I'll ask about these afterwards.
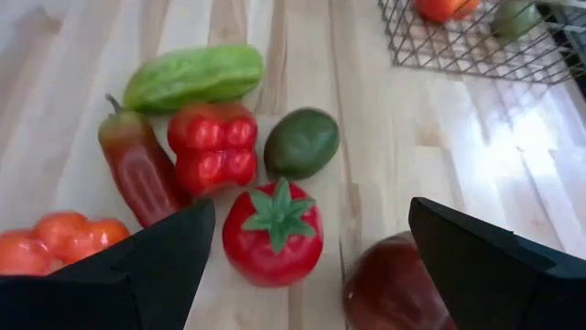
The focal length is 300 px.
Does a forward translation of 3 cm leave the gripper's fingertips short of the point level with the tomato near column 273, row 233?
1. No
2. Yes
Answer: 2
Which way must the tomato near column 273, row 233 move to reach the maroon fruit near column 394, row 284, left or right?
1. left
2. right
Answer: 2
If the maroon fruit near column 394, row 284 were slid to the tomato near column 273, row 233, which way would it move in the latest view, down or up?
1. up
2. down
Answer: 1
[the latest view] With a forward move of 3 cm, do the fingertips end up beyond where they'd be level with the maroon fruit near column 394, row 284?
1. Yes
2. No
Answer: 2
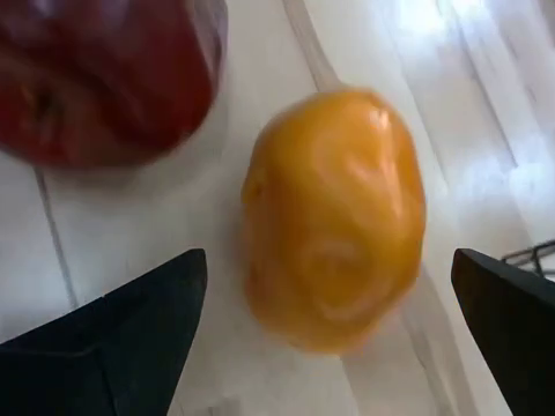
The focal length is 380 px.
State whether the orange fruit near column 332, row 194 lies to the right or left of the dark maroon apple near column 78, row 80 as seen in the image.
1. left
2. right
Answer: 2
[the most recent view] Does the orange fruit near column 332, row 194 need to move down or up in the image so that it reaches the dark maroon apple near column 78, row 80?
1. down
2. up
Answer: 2
